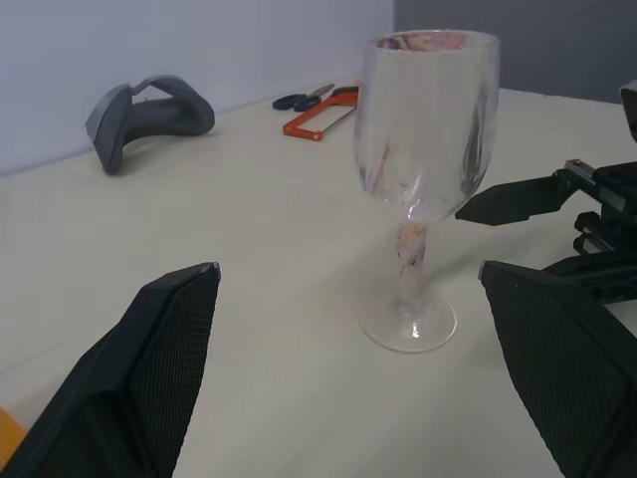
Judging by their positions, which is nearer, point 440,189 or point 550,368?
point 550,368

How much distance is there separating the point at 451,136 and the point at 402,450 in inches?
5.87

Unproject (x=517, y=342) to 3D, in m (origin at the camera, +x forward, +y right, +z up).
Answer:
(0.088, 0.043, -0.023)

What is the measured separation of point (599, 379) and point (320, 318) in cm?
21.4

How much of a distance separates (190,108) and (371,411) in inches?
19.72

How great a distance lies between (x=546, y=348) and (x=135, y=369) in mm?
74

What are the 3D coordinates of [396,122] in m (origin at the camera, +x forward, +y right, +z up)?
(0.161, 0.031, 0.048)

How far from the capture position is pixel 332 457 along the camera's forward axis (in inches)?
7.55

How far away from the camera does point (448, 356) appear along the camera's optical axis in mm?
237

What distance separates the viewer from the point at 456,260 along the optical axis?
0.310 metres

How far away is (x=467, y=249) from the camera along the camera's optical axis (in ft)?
1.049

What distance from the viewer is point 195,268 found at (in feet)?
0.313

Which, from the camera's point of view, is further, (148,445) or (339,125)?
(339,125)

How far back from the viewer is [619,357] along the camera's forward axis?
6.1 centimetres

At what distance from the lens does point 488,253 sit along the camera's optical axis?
0.314 m

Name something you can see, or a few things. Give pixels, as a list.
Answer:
- glass [429, 148]

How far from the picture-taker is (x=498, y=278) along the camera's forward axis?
0.097 metres

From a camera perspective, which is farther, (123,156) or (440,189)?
(123,156)
